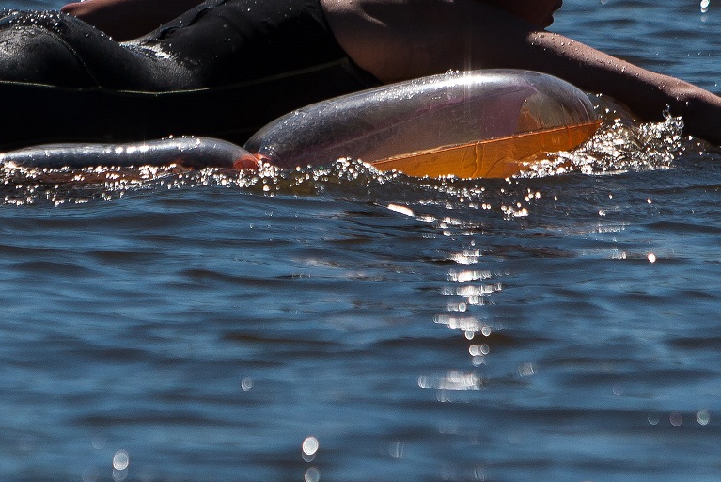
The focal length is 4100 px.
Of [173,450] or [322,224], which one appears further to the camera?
[322,224]

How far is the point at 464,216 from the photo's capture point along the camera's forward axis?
1096 cm

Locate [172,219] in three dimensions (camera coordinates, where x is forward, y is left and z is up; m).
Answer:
(10.59, 0.49, 0.05)

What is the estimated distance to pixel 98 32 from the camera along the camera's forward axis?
11.5 metres

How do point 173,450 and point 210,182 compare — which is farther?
point 210,182

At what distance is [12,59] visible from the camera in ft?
36.6

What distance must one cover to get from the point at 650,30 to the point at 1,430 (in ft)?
30.5

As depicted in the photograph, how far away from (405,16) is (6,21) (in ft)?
3.74

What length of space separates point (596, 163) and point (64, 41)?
1651 mm

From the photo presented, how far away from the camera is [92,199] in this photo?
1088 centimetres

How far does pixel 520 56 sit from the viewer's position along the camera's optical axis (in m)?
11.8

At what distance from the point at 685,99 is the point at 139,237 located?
7.57 feet

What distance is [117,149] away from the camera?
441 inches

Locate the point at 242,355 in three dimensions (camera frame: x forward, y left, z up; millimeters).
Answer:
(8731, 252, -243)

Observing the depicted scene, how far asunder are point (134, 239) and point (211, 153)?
3.28 ft

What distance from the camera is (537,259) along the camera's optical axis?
10190 millimetres

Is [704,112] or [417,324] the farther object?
[704,112]

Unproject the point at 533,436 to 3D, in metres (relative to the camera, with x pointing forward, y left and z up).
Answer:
(7.95, -0.33, -0.38)

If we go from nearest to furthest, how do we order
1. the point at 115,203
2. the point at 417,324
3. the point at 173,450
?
the point at 173,450
the point at 417,324
the point at 115,203

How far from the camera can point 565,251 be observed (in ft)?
34.0

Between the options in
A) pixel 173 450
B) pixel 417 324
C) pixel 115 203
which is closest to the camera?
pixel 173 450

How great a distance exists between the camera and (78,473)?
7.44 m

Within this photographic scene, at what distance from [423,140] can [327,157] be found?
0.95 feet
